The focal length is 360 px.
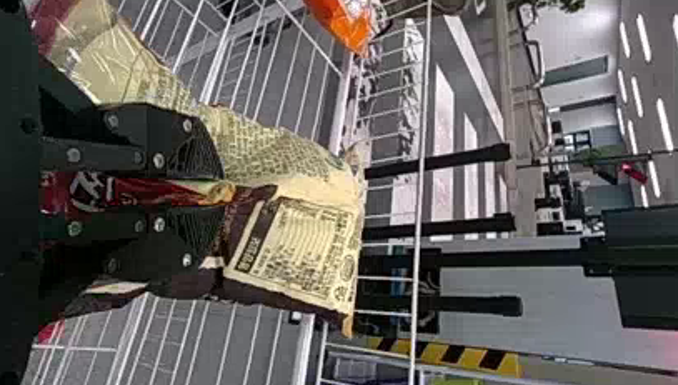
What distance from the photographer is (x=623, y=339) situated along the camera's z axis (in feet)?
4.780

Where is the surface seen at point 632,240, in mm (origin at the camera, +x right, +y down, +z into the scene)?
(787, 130, 952)

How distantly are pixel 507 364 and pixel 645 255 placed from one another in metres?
0.924

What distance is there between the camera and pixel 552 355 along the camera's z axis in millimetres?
1566

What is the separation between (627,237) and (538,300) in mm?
824

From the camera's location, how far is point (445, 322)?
1.873m

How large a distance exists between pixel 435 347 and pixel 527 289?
534 mm

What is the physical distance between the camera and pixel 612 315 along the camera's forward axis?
4.956 feet

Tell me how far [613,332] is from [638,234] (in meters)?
0.774

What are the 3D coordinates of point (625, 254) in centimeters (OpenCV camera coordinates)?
(74.4, 16.0, 92.1)

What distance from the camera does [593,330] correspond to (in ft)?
4.988

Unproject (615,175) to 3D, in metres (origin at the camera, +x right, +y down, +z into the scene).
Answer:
(4.166, -0.252, 5.341)

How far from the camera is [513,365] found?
5.192 feet

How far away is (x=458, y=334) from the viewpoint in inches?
71.38

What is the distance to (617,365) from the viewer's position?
143.5 cm

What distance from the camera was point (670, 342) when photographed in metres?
1.388
